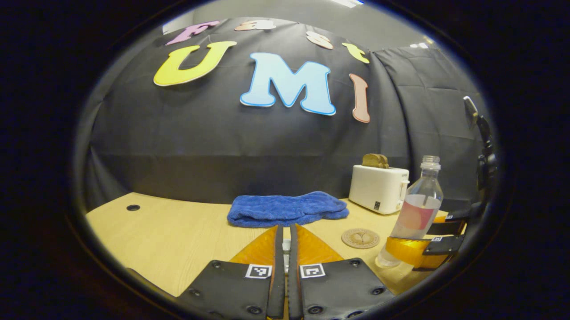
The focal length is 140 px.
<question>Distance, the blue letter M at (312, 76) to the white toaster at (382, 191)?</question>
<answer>57.9 centimetres</answer>
